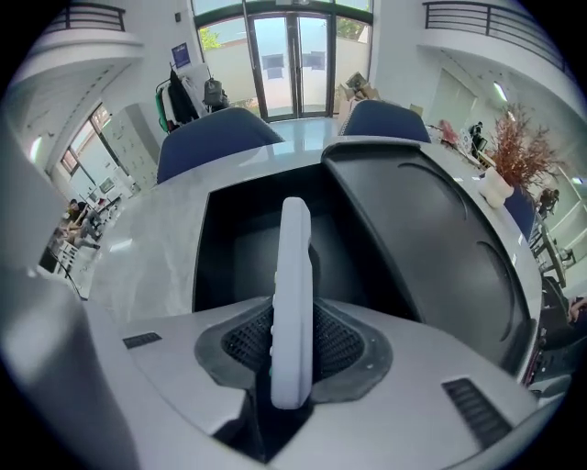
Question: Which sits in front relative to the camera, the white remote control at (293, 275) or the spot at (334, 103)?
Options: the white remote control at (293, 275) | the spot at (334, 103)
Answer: the white remote control at (293, 275)

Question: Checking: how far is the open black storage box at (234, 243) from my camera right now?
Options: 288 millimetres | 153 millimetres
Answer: 153 millimetres

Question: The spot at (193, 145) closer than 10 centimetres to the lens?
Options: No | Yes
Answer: No

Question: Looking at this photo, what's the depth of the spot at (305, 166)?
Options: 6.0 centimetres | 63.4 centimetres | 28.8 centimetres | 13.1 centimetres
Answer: 13.1 centimetres

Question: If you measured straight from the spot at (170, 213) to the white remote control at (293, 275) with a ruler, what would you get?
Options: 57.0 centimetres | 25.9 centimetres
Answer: 25.9 centimetres

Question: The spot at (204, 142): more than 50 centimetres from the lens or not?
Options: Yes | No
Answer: No

